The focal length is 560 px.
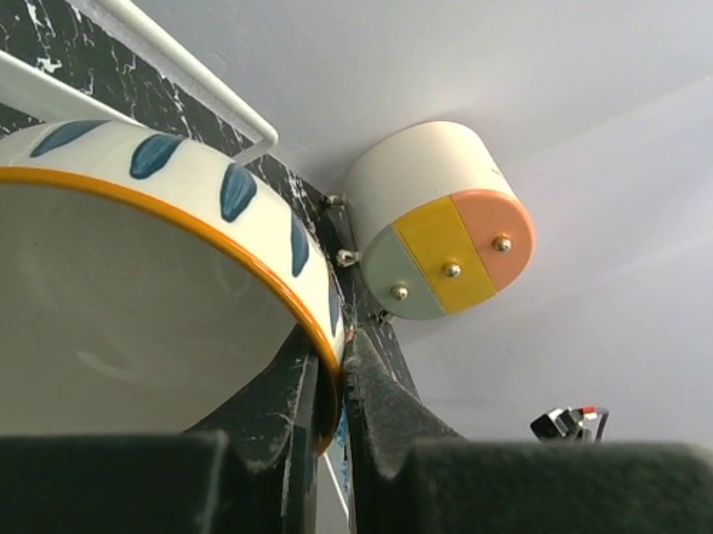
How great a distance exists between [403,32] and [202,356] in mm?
513

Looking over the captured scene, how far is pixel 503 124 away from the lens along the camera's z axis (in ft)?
2.809

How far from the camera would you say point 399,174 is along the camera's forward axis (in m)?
0.737

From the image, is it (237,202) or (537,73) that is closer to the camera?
(237,202)

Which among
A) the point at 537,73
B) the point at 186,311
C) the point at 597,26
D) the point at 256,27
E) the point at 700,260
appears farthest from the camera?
the point at 700,260

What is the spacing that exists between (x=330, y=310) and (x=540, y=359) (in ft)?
2.786

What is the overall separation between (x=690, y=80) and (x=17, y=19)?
95.1cm

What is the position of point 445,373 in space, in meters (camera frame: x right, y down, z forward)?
(0.148, 0.178, 0.943)

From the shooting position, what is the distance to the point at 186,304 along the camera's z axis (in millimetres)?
165

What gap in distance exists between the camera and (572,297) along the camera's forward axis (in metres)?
0.910

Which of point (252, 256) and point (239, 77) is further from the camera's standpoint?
point (239, 77)

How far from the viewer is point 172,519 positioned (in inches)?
1.22

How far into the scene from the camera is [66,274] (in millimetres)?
155

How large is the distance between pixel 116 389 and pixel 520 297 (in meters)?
0.838

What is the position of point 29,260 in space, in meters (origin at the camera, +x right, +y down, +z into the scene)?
(-0.088, -0.002, 0.147)

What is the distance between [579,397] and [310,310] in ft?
2.834

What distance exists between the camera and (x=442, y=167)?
2.373 ft

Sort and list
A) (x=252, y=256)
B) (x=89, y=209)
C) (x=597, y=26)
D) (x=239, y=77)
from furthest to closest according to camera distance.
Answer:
(x=597, y=26) > (x=239, y=77) > (x=89, y=209) > (x=252, y=256)

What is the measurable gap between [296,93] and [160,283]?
0.490 meters

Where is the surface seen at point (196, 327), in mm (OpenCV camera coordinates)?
(-48, 18, 168)

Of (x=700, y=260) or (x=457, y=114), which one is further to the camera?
(x=700, y=260)

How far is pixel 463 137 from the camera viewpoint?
2.565ft

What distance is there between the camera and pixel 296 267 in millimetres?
116
